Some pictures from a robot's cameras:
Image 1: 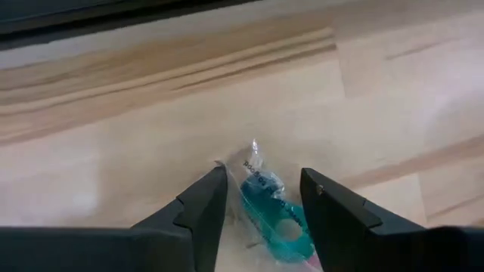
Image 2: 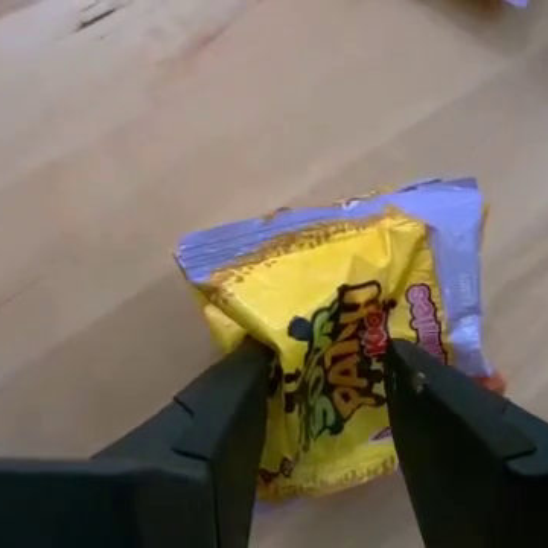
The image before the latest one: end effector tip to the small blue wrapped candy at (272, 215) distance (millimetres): 16
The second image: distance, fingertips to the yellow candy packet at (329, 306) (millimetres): 20
